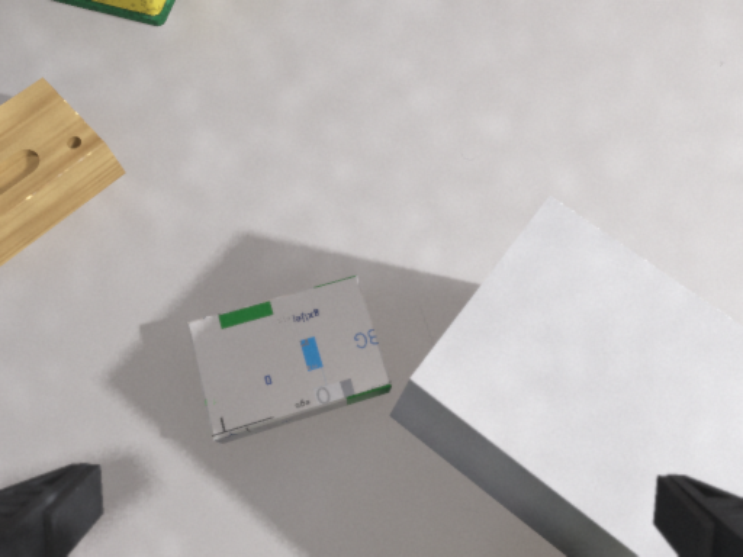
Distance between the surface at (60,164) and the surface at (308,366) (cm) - 11.8 centimeters
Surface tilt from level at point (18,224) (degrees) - 90 deg
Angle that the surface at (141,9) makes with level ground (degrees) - 87 deg
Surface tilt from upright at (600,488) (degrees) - 90 deg
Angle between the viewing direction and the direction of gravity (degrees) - 19 deg
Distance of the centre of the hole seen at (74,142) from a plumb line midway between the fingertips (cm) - 16.4 centimeters
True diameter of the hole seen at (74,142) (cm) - 0.5 centimeters
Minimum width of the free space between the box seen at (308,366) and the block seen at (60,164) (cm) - 7.2 centimeters
